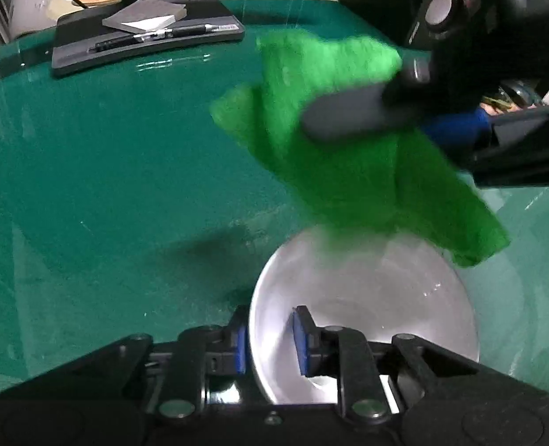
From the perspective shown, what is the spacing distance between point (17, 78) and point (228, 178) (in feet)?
0.943

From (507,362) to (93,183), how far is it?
32.5cm

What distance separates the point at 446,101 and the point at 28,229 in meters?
0.236

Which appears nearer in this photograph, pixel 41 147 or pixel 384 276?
pixel 384 276

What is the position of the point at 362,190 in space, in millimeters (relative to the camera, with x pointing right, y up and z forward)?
(33, 12, 120)

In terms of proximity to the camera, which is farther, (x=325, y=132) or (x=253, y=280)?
(x=253, y=280)

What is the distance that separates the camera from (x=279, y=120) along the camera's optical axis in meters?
0.118

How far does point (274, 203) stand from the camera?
218 millimetres

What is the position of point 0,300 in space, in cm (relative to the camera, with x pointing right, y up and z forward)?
(-16.8, -4.5, 14.4)

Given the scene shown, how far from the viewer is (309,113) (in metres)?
0.109

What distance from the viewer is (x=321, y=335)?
106mm

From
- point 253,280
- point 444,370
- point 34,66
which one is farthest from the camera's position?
point 34,66

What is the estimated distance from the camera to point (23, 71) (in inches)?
10.31

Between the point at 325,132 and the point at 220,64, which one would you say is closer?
the point at 325,132

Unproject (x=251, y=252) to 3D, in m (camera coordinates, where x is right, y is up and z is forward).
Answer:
(-0.014, -0.018, 0.196)

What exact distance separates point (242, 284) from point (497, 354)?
0.191 m

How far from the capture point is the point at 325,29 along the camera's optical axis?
0.401m

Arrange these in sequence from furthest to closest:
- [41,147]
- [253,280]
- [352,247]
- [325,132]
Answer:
[41,147]
[253,280]
[352,247]
[325,132]

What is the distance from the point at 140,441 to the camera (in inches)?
1.82

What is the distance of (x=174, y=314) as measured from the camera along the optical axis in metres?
0.167

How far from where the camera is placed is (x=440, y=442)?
45mm

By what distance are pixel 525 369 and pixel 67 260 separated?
1.093 ft

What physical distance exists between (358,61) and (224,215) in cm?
12.8
